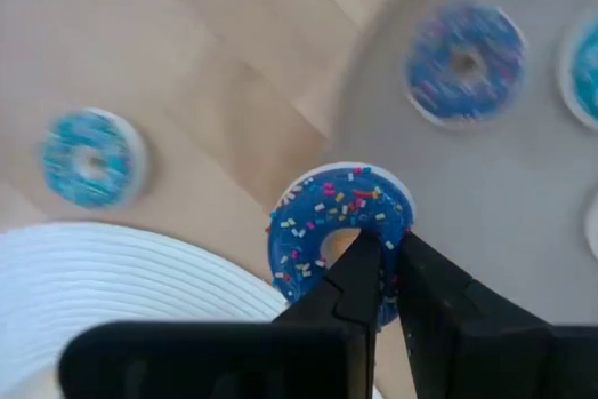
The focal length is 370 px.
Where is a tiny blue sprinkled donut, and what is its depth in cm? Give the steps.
Position in the image: (94, 152)
Edge pixels: (42, 157), (145, 157)
Span in pixels = 145 - 42 = 103 px
True span ≈ 4.8 cm
Distance from the camera = focal length · true span / span in pixels = 370 · 4.8 / 103 = 17.2 cm
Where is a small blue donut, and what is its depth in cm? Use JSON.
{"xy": [347, 194], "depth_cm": 10.3}
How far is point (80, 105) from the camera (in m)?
0.186
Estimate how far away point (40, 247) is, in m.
0.202
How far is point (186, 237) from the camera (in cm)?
19.5
